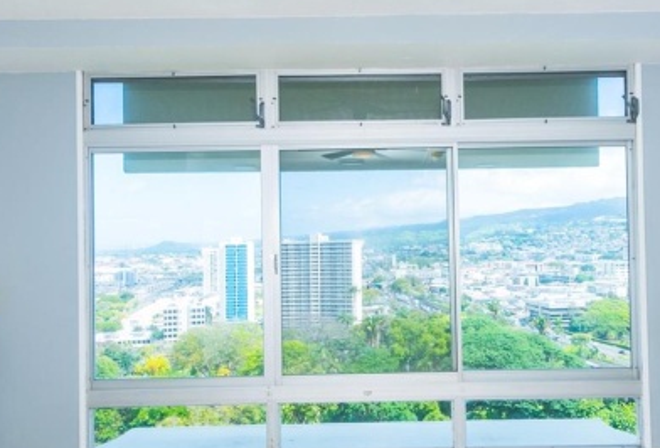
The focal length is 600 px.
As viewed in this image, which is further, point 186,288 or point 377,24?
point 186,288

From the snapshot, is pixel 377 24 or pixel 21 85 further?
pixel 21 85

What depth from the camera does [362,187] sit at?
4131 millimetres

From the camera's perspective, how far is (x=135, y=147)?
164 inches

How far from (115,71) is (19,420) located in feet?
7.69

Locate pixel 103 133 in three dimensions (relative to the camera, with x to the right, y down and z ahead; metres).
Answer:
(-1.49, -0.60, 4.15)

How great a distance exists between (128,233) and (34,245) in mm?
576

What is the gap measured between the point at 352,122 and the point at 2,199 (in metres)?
2.34

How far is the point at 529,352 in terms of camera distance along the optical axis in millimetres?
4035

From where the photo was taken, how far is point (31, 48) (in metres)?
3.61

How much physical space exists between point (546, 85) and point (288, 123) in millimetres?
1770

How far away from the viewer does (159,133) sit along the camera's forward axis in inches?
163

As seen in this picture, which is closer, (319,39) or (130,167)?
(319,39)

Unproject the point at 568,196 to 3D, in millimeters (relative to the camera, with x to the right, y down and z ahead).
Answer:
(1645, -190, 4045)

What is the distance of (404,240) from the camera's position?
13.5ft

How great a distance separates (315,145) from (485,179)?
1.18 m

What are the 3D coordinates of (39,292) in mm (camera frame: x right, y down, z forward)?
(-1871, 447, 4079)

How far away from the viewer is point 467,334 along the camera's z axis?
406 centimetres

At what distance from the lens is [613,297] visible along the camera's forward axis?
13.1 feet

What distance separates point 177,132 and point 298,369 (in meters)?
1.79

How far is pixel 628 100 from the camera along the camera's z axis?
3946 mm
